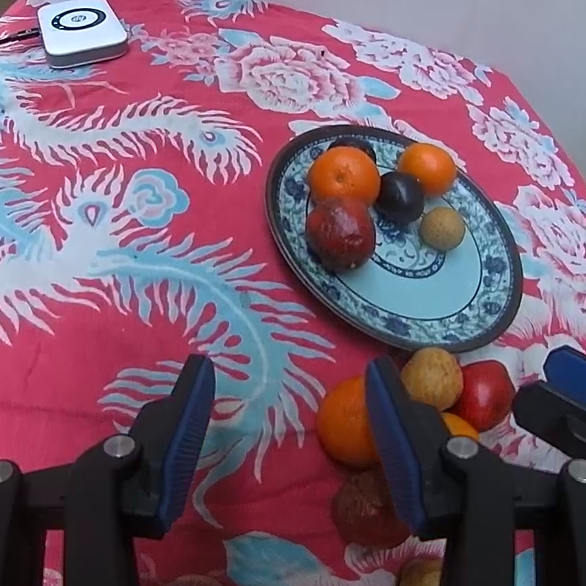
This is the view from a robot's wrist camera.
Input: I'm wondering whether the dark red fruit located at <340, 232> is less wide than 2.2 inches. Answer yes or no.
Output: Yes.
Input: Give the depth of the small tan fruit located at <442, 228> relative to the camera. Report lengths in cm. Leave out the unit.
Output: 20.2
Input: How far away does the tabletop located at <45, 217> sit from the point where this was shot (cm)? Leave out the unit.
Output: 16.8
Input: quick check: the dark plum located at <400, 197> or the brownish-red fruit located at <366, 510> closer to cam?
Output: brownish-red fruit
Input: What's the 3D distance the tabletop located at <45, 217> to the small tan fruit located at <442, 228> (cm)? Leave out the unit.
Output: 19.2
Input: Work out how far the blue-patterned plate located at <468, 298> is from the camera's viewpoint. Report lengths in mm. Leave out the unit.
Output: 201
